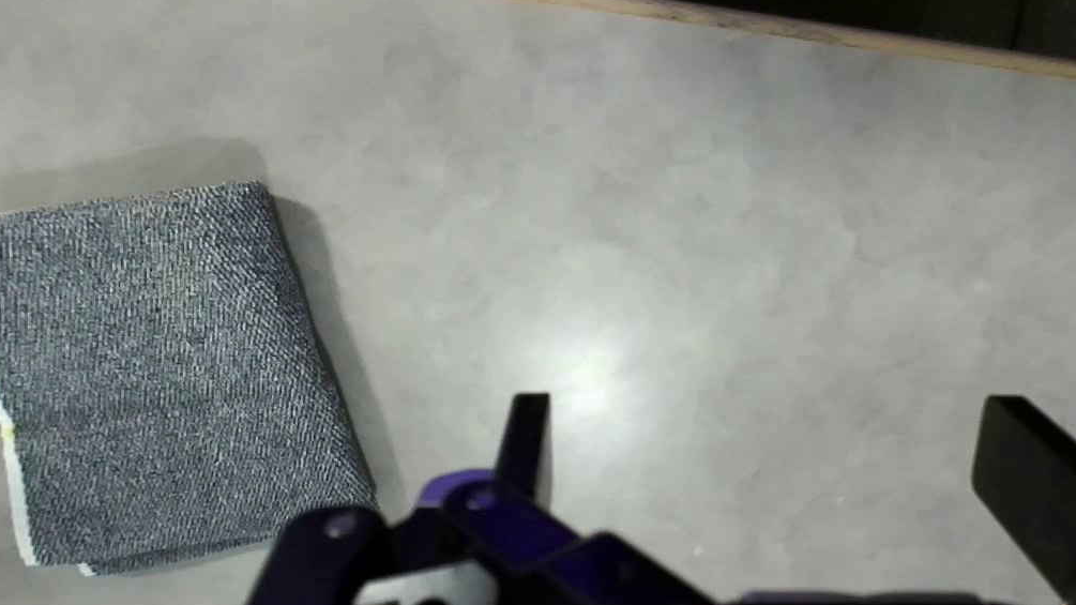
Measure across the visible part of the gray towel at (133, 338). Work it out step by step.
Actual size ≈ 24.4 cm
Opposite edges: (87, 203), (208, 553)
Apparent size = √((208 - 87)² + (553 - 203)²) = 370 px
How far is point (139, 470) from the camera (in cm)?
50.8
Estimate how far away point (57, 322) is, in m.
0.469
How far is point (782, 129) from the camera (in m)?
0.532
